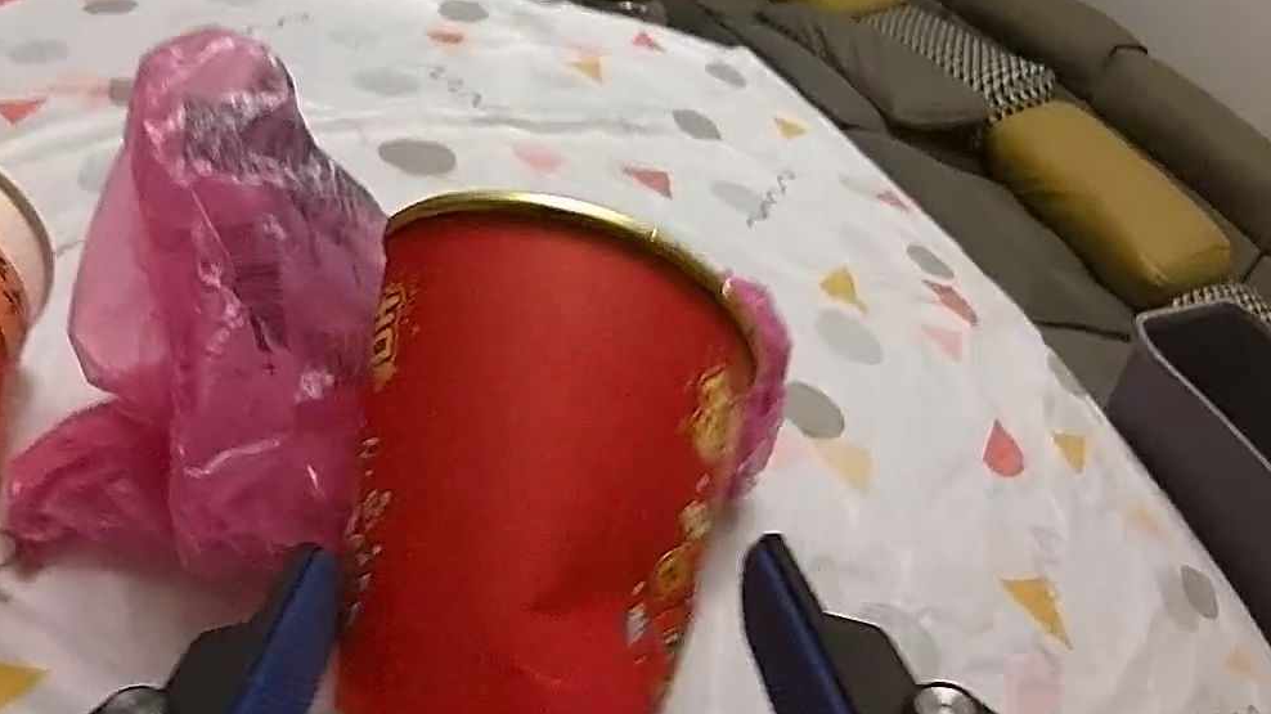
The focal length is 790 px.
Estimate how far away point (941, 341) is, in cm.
32.2
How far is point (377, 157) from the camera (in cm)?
29.8
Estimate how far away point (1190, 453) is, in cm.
28.1
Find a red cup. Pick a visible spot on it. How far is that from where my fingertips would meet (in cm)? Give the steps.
Where the fingertips would meet: at (542, 566), depth: about 13.1 cm
Red cup: at (540, 480), depth: about 10.6 cm
Forward = object depth - fingertip depth = 10.6 - 13.1 = -2.5 cm
Right of the fingertips: about 0.0 cm
Down from the fingertips: about -1.9 cm
Straight-line distance = sqrt(forward^2 + right^2 + down^2) = sqrt((-2.5)^2 + 0.0^2 + (-1.9)^2) = 3.1 cm
